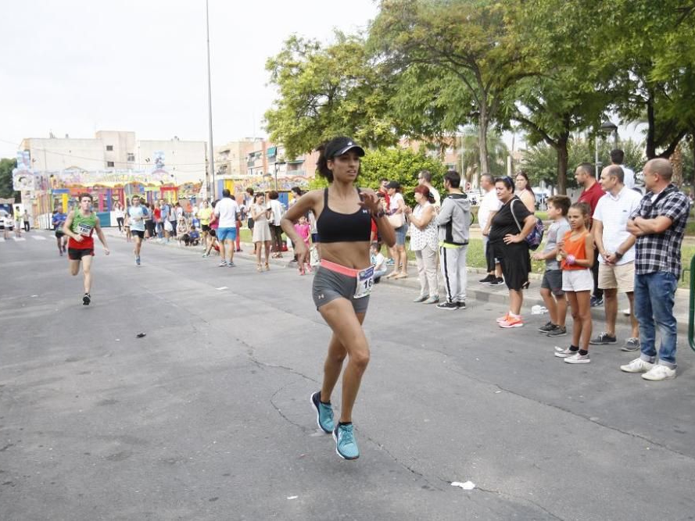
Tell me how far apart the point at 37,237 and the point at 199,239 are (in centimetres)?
2000

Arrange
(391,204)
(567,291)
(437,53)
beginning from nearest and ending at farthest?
(567,291) → (391,204) → (437,53)

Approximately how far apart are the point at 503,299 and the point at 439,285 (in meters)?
1.96

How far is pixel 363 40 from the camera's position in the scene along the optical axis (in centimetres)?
3183

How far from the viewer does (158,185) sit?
189 feet

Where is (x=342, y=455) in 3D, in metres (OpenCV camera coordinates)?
(-0.03, 1.17, 3.92)

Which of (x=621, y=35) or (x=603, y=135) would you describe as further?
(x=603, y=135)

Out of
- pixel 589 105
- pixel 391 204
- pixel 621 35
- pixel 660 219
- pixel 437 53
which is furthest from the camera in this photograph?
pixel 589 105

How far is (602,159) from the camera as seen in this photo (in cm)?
6592

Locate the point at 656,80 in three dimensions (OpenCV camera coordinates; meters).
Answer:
(10.87, -6.36, 23.07)

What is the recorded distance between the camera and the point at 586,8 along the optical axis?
52.4 ft

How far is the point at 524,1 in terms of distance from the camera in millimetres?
19895

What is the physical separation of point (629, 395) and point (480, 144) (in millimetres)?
19841

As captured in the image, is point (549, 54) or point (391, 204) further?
point (549, 54)

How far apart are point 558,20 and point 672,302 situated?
13246 mm

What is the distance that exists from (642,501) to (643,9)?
14.1m

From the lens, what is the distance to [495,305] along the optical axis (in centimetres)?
981

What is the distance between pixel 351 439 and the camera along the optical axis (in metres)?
3.99

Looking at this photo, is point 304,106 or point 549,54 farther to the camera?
point 304,106

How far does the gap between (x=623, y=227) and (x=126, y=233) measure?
3382cm

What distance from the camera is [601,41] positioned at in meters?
16.8

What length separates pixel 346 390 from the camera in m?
4.00

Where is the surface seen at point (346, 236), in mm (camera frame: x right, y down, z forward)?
(-5, -150, 4055)
